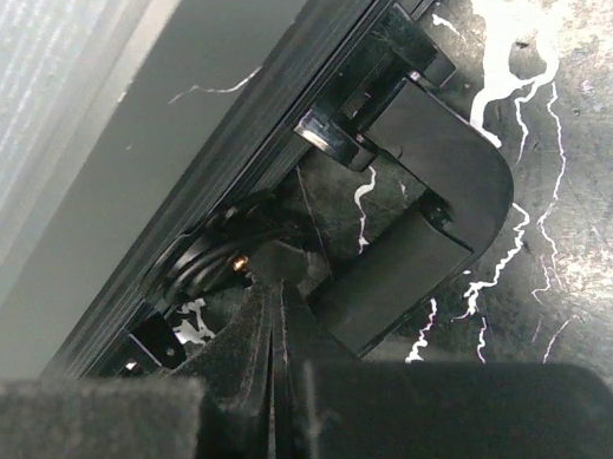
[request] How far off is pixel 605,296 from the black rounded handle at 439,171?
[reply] About 6.8 cm
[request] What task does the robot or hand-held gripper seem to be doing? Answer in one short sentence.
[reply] It seems to be reaching toward the black parts and cables beside the grey ridged object, though the exact task isn't clear.
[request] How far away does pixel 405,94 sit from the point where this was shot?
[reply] About 12.0 cm
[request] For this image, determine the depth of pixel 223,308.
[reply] About 20.0 cm
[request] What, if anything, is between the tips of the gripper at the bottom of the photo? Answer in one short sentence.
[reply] The gripper's tips are by a dark, rounded piece near the black cables, but it isn't clear whether they are holding it.
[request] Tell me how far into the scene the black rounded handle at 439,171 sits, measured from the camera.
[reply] About 13.2 cm
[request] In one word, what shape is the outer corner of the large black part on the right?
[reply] Rounded
